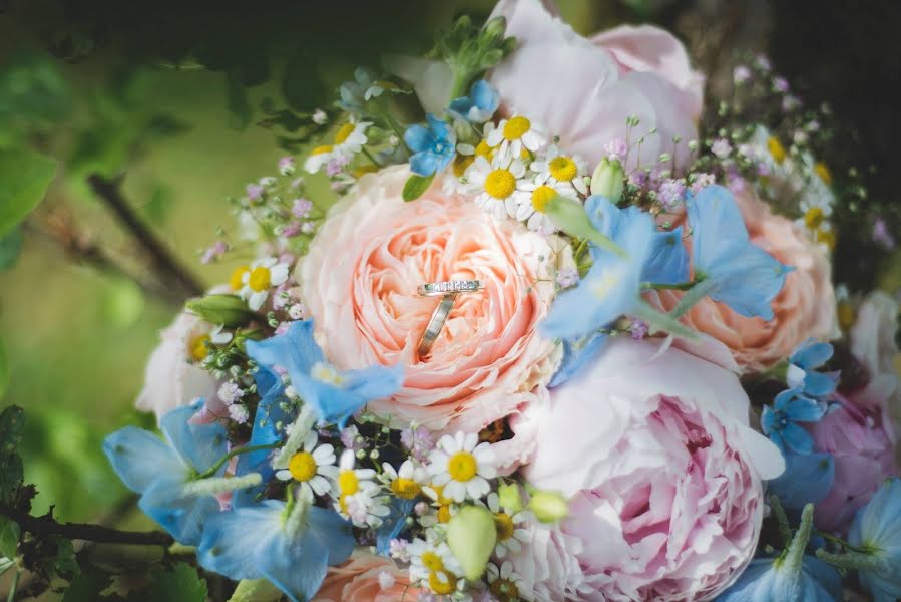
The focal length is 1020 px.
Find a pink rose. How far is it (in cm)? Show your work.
Position in the image: (397, 317)
Endpoints: (331, 213), (537, 395)
Size in the image = √((537 − 331)² + (395 − 213)²) = 275 px
Actual size ≈ 8.1 cm
Distance from the camera = focal length × actual size ÷ size in the image = 1020 × 8.1 ÷ 275 = 30.0 cm
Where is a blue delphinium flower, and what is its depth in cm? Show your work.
Position in the image: (321, 374)
Endpoints: (247, 342), (387, 396)
Size in the image = √((387 − 247)² + (396 − 342)²) = 150 px
Actual size ≈ 3.9 cm
Distance from the camera = focal length × actual size ÷ size in the image = 1020 × 3.9 ÷ 150 = 26.5 cm
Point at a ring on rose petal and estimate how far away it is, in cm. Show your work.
Position in the image: (449, 287)
Endpoints: (416, 290), (484, 285)
Size in the image = √((484 − 416)² + (290 − 285)²) = 68 px
Actual size ≈ 2.0 cm
Distance from the camera = focal length × actual size ÷ size in the image = 1020 × 2.0 ÷ 68 = 30.0 cm
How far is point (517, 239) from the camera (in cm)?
30.5
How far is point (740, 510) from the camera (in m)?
0.294
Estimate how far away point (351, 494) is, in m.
0.282
